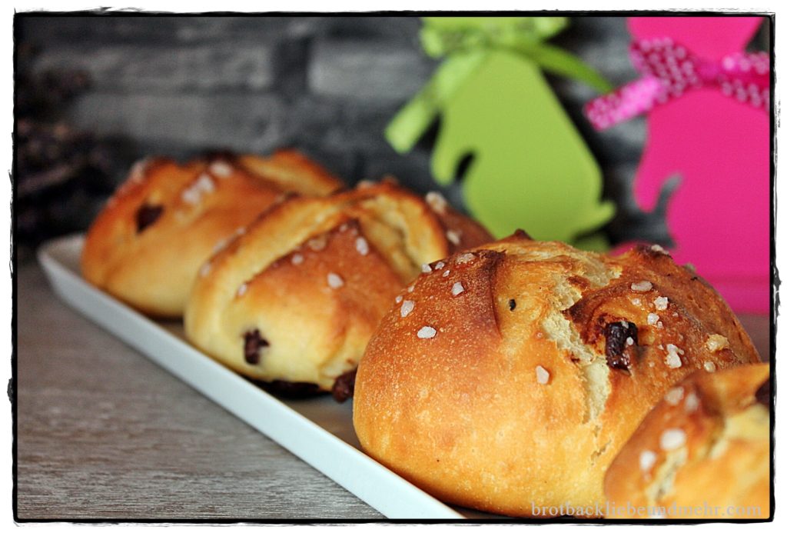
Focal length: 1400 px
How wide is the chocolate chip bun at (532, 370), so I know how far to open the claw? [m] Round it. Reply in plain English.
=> In reality, the chocolate chip bun at (532, 370) is 0.09 m wide.
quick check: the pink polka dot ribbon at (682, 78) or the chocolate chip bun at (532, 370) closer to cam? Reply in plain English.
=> Comparing the pink polka dot ribbon at (682, 78) and the chocolate chip bun at (532, 370), the smaller distance from the camera belongs to the chocolate chip bun.
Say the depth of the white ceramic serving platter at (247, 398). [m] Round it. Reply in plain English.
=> The scene depth at the white ceramic serving platter at (247, 398) is 0.38 m.
